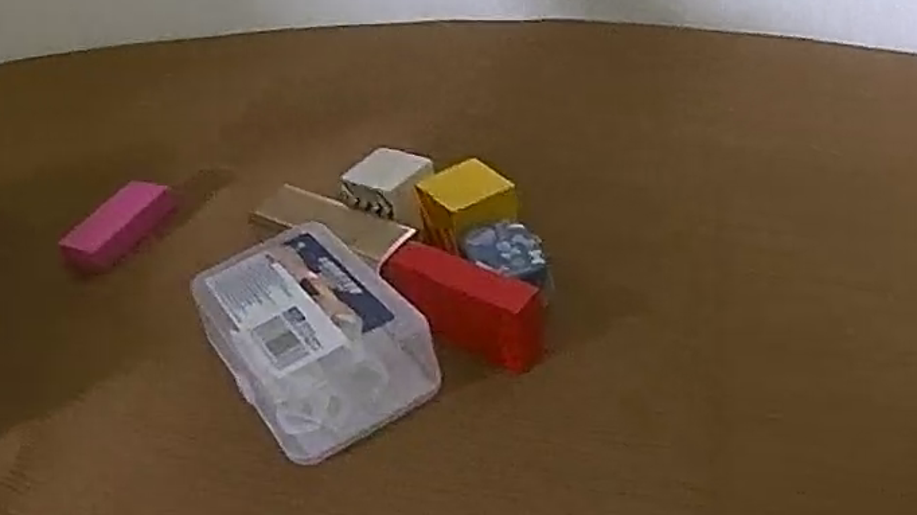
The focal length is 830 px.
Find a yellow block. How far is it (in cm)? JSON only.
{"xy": [468, 201], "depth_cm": 33.9}
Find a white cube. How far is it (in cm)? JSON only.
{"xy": [387, 183], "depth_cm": 36.1}
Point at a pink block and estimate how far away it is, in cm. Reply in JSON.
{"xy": [118, 227], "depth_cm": 41.6}
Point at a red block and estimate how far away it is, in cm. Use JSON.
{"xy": [465, 308], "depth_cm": 30.6}
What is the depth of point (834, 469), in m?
0.245
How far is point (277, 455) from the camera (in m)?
0.298
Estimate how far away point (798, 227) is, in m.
0.335
